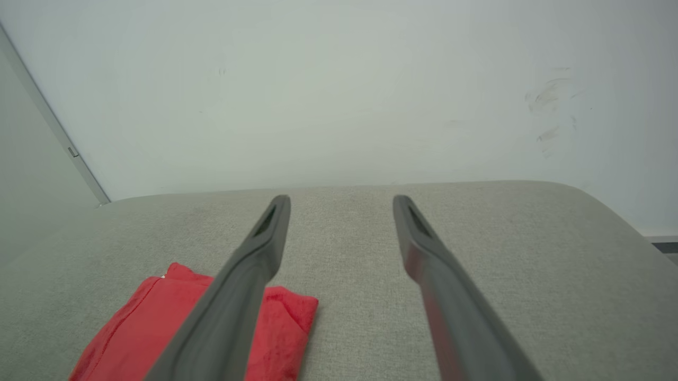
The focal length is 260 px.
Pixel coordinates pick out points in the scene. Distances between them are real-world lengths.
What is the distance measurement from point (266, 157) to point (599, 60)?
2.563 ft

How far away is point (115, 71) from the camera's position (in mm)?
693

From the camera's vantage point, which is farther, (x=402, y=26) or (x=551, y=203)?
(x=402, y=26)

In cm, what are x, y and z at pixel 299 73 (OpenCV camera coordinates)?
(-8.9, -26.7, 60.6)

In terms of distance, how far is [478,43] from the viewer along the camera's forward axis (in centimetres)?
51.4

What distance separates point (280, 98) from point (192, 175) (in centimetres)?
41.3

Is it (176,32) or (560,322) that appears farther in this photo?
(176,32)

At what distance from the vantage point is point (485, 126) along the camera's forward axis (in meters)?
0.587

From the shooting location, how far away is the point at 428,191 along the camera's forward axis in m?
0.467

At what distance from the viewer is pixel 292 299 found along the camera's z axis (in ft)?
0.859

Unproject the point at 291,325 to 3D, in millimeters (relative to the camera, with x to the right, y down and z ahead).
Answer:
(-44, 130, 239)

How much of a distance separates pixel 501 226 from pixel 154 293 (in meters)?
0.451

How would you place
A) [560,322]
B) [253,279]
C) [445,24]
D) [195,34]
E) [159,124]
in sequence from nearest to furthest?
[253,279] → [560,322] → [445,24] → [195,34] → [159,124]

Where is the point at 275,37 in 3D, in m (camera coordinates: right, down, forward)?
(-0.141, -0.337, 0.578)

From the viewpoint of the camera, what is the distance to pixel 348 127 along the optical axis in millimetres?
647

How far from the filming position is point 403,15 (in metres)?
0.515

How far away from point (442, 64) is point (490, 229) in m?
0.373

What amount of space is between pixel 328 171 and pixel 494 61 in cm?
45.4

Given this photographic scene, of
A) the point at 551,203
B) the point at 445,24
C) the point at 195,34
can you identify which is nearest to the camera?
the point at 551,203

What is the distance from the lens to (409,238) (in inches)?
3.30

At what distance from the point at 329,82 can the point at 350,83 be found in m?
0.050

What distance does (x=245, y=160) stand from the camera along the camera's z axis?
0.749 meters

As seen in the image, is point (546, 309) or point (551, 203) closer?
point (546, 309)
